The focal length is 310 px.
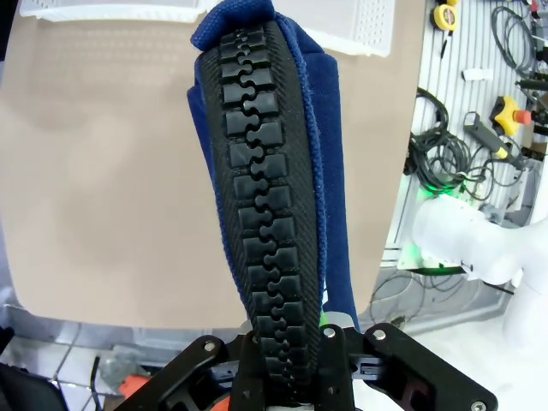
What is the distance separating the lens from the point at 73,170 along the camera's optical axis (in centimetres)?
33.0

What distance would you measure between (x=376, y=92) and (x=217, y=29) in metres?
0.386

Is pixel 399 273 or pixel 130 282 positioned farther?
pixel 399 273

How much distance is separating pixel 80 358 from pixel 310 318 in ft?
5.897

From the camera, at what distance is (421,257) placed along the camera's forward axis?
692 mm

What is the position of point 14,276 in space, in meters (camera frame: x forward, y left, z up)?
(0.336, 0.390, -0.099)

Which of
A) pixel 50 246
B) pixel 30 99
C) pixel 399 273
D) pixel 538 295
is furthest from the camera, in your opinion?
pixel 399 273

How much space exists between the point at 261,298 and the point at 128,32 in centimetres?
36.6

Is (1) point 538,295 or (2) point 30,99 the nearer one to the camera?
(2) point 30,99

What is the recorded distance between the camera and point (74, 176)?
1.091 feet

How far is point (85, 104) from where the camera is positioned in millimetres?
311

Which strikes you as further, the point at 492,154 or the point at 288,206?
the point at 492,154

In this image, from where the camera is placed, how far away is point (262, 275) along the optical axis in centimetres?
7.9

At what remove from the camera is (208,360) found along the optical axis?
10.1 cm

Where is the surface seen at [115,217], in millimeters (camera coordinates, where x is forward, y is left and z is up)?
(364, 207, -8)

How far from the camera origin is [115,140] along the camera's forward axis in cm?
33.6

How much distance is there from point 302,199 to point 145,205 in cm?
34.3

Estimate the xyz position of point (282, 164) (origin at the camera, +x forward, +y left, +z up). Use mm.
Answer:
(71, -1, 11)

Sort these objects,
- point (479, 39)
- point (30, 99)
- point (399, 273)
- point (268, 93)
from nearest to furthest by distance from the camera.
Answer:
1. point (268, 93)
2. point (30, 99)
3. point (479, 39)
4. point (399, 273)

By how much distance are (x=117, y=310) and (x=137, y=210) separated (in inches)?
6.32

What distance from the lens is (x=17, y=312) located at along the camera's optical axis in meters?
1.178

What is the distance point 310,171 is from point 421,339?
226.6cm

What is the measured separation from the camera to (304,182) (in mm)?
74
